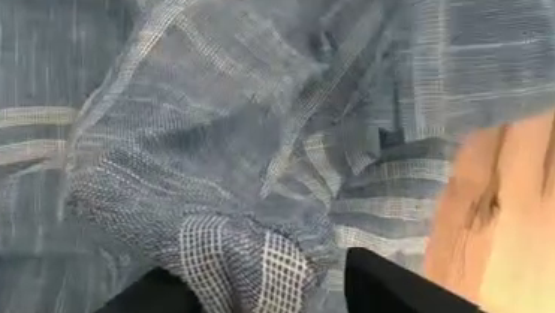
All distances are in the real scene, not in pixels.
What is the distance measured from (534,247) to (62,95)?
0.862 ft

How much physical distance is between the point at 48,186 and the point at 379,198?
13.7 cm

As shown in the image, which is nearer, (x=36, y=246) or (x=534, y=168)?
(x=36, y=246)

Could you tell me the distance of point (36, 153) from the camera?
20.2cm

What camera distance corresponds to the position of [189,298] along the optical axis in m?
0.082

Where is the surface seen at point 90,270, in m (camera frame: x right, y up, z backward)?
(-0.078, -0.047, -0.191)

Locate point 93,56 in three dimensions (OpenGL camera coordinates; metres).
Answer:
(-0.085, 0.046, -0.216)

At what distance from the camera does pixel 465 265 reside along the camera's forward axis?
0.266 m

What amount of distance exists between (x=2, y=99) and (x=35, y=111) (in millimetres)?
16

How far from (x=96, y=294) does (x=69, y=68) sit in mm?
102

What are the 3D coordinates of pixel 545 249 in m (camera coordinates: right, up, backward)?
(0.148, -0.052, -0.287)

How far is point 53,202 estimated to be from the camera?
0.193 m

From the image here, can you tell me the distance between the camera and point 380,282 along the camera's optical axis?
0.281 feet

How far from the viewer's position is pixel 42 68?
0.211 meters

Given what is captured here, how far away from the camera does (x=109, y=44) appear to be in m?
0.218

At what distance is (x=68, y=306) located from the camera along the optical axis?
0.184 meters

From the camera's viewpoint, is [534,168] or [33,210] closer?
[33,210]

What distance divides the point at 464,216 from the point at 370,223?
0.103m

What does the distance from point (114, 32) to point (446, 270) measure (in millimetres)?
204

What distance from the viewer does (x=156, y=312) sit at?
7.0 cm
